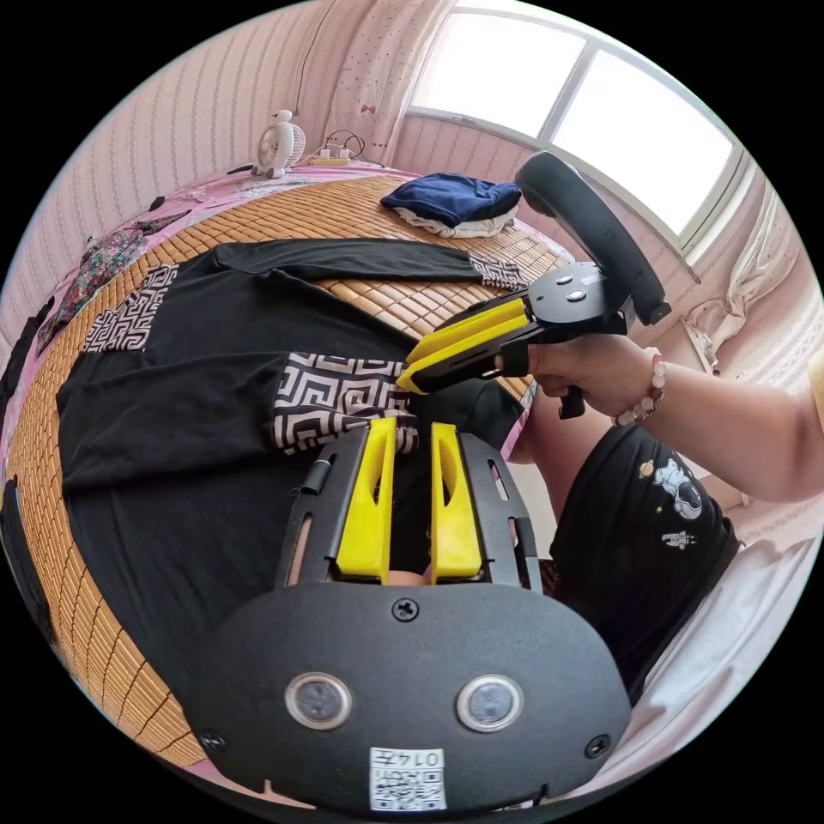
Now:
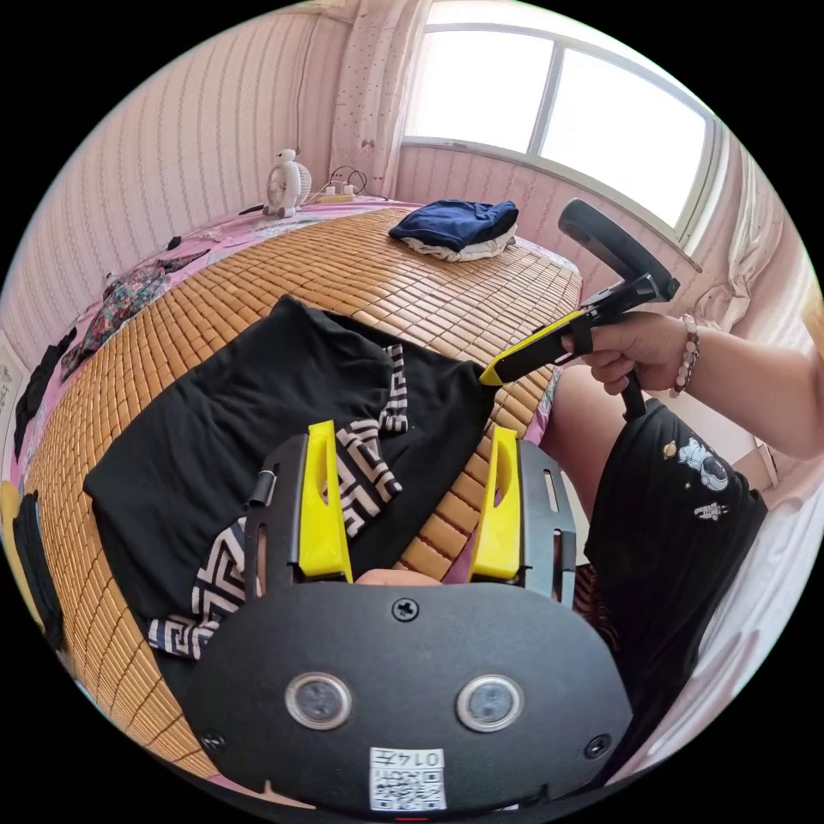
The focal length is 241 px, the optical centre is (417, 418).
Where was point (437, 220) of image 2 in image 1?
[434, 192]
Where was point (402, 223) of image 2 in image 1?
[396, 192]
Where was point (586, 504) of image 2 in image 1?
[557, 505]
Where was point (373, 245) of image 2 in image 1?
[363, 212]
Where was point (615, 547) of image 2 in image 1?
[582, 553]
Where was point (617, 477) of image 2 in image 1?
[591, 485]
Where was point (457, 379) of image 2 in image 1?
moved
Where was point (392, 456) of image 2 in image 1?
hidden
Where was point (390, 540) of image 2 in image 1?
hidden
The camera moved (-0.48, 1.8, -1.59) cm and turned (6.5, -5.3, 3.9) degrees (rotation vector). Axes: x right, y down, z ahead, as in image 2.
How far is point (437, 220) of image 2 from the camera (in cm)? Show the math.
Same point in image 1: (434, 192)
Lens distortion: too large to triangulate
Depth: about 46.3 cm
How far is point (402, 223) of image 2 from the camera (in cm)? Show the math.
Same point in image 1: (396, 192)
Lens distortion: too large to triangulate
Depth: about 51.1 cm
